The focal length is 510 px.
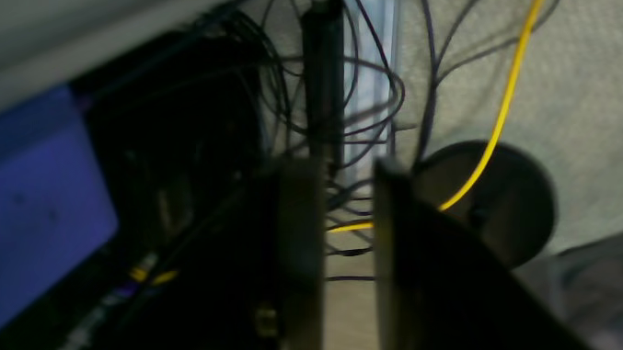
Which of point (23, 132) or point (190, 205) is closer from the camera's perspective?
point (23, 132)

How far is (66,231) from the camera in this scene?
0.498ft

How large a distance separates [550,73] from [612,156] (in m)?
0.136

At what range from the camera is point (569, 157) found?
631 mm

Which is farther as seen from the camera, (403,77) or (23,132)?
(403,77)

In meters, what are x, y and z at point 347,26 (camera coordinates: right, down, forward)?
(0.046, -0.182, 0.640)

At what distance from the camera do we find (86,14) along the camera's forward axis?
0.177m

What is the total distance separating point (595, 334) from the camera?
1.867ft

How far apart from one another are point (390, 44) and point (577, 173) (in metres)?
0.293

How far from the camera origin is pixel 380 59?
0.647 metres

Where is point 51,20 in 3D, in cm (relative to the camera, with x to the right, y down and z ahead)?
(-7.9, -4.7, 16.4)

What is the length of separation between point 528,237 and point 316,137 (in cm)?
32.9

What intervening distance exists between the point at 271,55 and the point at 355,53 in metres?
0.121

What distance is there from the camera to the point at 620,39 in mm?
548

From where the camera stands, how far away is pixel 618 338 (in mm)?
552

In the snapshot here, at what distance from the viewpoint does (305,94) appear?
2.277ft
